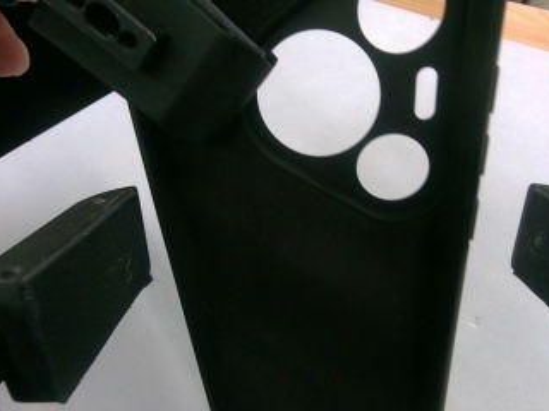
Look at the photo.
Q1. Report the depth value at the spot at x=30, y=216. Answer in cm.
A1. 32.2 cm

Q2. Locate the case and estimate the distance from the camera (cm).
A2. x=318, y=274, 8.8 cm

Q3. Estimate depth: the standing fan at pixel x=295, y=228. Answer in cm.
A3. I don't see the standing fan anywhere in the frame.

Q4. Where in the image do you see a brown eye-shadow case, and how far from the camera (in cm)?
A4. I can't spot any brown eye-shadow case.

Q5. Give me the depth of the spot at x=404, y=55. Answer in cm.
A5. 6.5 cm

